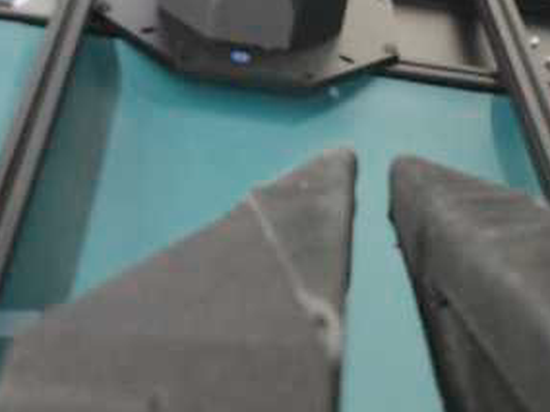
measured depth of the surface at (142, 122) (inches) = 29.4
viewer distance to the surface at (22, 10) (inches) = 32.6
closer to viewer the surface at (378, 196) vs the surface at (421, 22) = surface at (378, 196)
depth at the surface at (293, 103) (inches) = 31.3
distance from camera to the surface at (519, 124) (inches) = 31.4
